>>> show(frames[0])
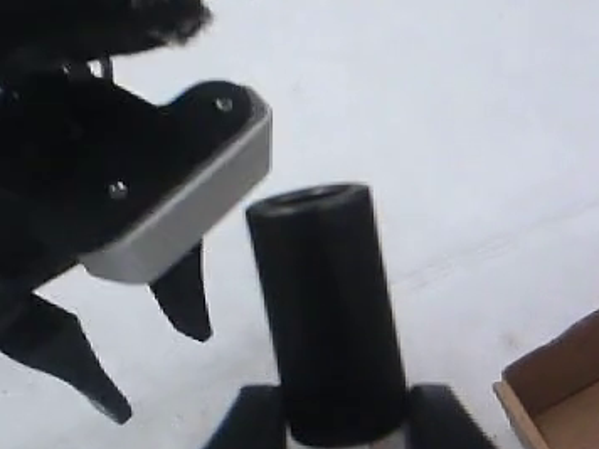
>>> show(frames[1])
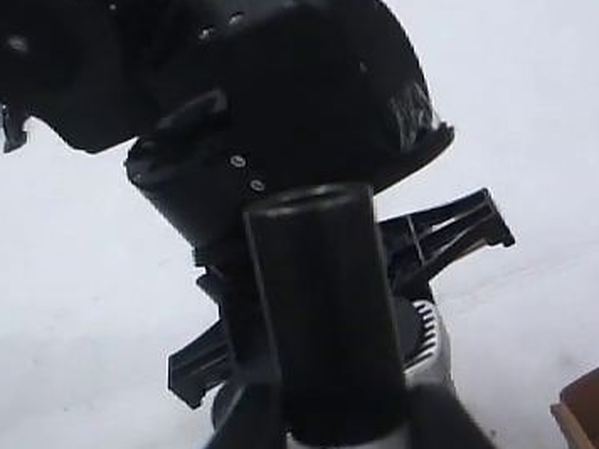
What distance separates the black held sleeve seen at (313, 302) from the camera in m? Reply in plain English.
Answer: I'd estimate 0.111 meters.
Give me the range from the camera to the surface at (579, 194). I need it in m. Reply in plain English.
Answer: 0.477 meters or so.
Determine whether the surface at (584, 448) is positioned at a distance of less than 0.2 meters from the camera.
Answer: no
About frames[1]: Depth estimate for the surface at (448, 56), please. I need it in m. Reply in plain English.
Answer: The surface at (448, 56) sits about 0.620 meters away.
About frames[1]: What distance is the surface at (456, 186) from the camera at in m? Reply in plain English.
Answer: Roughly 0.518 meters.
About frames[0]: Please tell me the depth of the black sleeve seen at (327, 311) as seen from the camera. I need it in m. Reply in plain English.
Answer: Roughly 0.111 meters from the viewpoint.
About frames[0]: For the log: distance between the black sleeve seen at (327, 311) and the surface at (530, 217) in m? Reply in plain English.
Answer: I get 0.373 meters.
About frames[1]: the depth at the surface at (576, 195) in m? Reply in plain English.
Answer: The depth is 0.477 meters.
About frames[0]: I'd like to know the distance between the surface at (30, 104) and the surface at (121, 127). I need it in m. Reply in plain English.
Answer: Around 0.034 meters, point to point.
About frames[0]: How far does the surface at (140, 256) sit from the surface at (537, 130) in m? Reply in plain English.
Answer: Roughly 0.348 meters.
